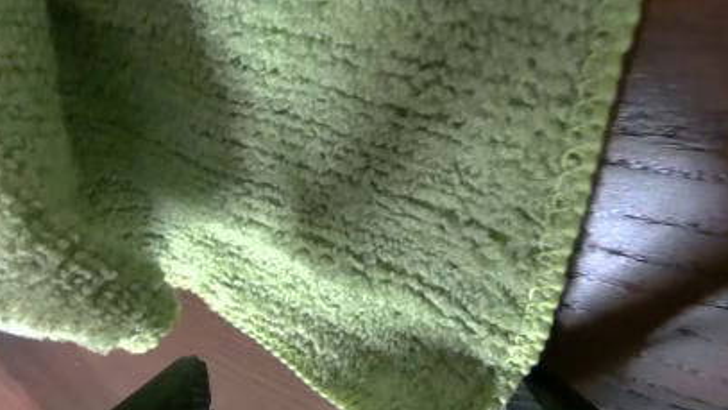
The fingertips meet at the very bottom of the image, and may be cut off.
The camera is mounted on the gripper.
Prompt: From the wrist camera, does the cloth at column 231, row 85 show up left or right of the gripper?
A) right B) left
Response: B

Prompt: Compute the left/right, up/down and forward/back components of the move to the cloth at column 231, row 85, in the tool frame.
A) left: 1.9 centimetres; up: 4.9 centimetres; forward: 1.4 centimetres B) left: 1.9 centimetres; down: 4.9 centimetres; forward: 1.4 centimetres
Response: A

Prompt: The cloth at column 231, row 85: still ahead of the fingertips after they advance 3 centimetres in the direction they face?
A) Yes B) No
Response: B

